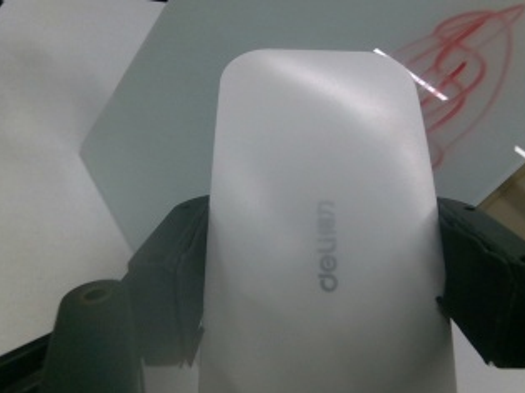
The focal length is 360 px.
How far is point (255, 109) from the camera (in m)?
0.093
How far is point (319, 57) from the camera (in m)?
0.098
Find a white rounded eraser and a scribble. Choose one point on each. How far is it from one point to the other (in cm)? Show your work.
White rounded eraser: pixel (327, 328), depth ≈ 7.9 cm
Scribble: pixel (457, 60), depth ≈ 14.5 cm
Gap across the image ≈ 10.3 cm
Depth gap = 14.5 - 7.9 = 6.6 cm
Straight-line distance = √(gap across the image² + depth gap²) = √(10.3² + 6.6²) = 12.2 cm
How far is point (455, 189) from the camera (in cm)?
14.3
